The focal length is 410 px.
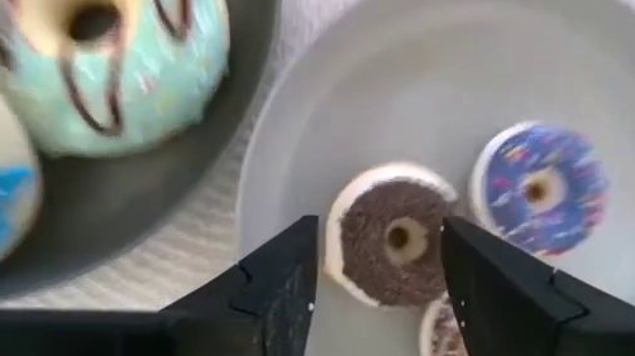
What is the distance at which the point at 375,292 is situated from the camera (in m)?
0.131

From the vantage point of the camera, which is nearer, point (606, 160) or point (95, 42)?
point (95, 42)

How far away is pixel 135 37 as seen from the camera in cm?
11.7

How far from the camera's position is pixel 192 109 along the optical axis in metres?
0.127

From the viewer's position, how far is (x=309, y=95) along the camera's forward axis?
14.1cm

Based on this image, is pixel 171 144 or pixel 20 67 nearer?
pixel 20 67

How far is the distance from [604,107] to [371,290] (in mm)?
125

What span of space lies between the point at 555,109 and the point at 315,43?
0.340 ft

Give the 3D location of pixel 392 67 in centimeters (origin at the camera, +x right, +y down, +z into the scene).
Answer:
(2.9, -4.2, 15.3)

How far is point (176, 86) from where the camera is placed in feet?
0.395

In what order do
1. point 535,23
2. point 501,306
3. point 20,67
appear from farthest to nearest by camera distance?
1. point 535,23
2. point 20,67
3. point 501,306

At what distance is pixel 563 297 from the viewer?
0.062 meters

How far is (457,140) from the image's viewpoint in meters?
0.157

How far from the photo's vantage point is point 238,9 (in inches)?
5.54

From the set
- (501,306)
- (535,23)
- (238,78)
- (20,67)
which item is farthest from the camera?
(535,23)

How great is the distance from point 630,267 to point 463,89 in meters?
0.101

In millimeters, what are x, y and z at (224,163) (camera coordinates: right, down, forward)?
(-32, -5, 143)

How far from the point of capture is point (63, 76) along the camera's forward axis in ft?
0.374

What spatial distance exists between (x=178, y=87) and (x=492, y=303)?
10.0cm

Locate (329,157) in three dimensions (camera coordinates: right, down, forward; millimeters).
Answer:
(5, -8, 148)

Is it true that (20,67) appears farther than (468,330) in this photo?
Yes

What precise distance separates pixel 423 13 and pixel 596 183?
3.45 inches

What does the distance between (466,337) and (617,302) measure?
0.109 ft
